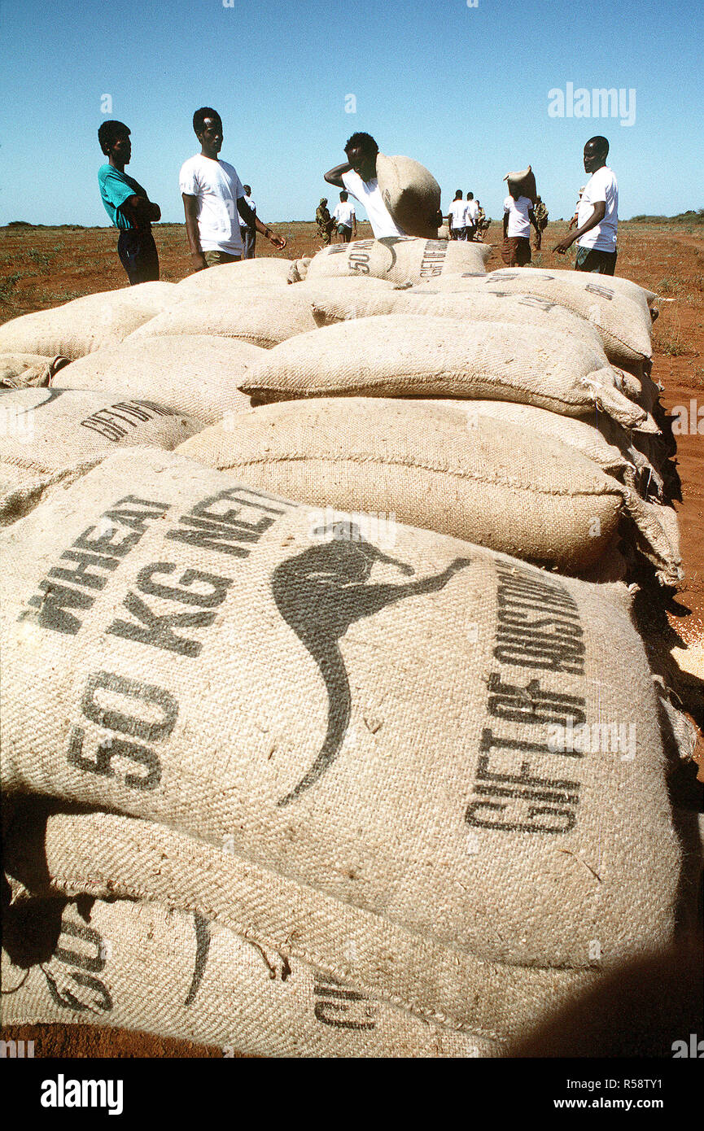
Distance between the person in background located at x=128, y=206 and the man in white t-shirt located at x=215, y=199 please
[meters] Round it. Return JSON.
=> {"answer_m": 0.6}
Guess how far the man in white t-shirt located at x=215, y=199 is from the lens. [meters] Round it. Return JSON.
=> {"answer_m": 4.5}
